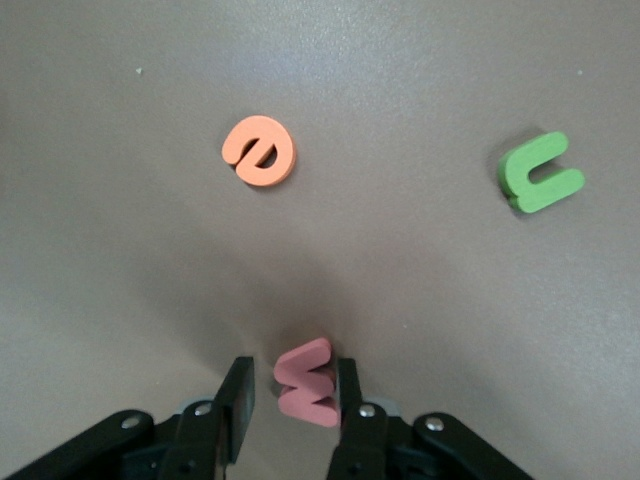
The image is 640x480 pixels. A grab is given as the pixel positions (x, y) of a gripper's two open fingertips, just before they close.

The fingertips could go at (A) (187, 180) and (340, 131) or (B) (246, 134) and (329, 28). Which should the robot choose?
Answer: A

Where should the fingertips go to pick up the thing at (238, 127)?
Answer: [[243, 209], [284, 92]]

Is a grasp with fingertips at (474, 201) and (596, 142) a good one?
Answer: Yes

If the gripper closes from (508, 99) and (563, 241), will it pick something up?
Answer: Yes

